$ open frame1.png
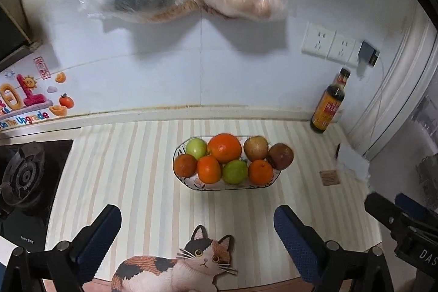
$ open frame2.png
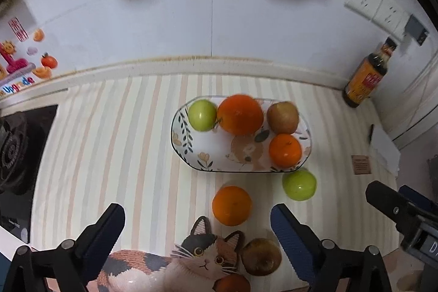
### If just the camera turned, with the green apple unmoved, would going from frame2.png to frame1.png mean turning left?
no

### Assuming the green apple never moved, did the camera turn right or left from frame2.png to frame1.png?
right

